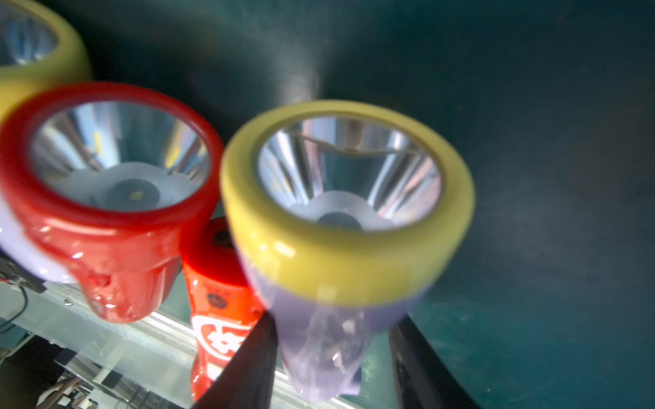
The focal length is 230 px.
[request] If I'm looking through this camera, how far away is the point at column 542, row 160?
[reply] Its depth is about 61 millimetres.
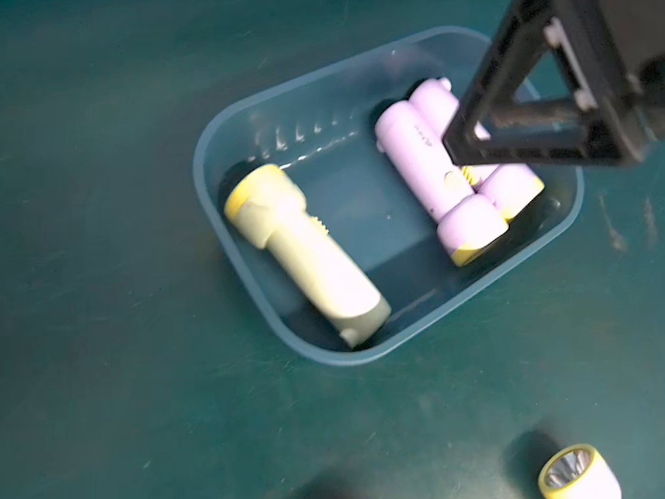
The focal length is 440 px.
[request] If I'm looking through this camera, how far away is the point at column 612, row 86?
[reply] Its depth is about 118 millimetres.
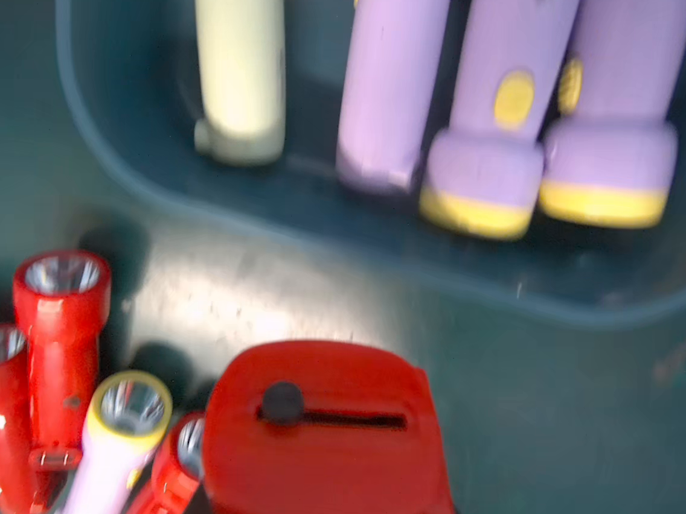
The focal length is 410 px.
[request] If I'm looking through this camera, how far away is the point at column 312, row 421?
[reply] Its depth is about 67 millimetres.
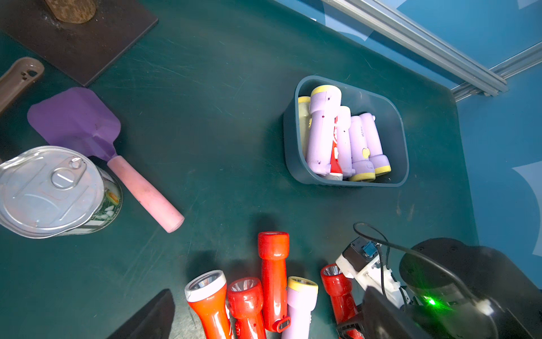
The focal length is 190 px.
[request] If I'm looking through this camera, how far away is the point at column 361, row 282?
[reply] Its depth is about 252 millimetres.
